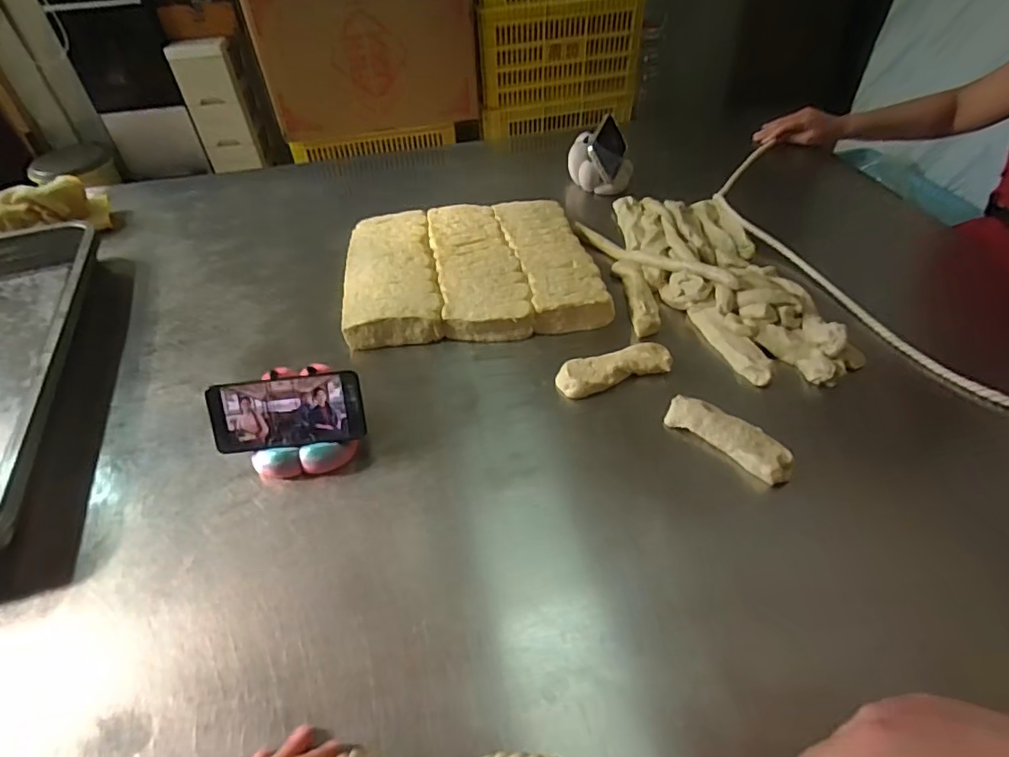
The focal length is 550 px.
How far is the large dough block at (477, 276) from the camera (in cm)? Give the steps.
Edge pixels: (341, 310), (611, 295)
Real size across the line of sight ≈ 39.7 cm
Size in the image = √((611 - 341)² + (310 - 295)²) = 270 px
Distance = focal length × real size / size in the image = 550 × 39.7 / 270 = 80.9 cm
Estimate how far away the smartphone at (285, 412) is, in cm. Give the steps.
Edge pixels: (210, 420), (363, 404)
Real size across the line of sight ≈ 16.5 cm
Size in the image = √((363 - 210)² + (420 - 404)²) = 154 px
Distance = focal length × real size / size in the image = 550 × 16.5 / 154 = 58.9 cm
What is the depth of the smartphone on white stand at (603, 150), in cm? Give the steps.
Edge pixels: (605, 114), (605, 196)
Real size across the line of sight ≈ 14.8 cm
Size in the image = 196 - 114 = 82 px
Distance = focal length × real size / size in the image = 550 × 14.8 / 82 = 99.3 cm
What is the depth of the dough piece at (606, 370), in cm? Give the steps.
Edge pixels: (555, 385), (671, 356)
Real size across the line of sight ≈ 14.6 cm
Size in the image = √((671 - 555)² + (385 - 356)²) = 120 px
Distance = focal length × real size / size in the image = 550 × 14.6 / 120 = 66.9 cm
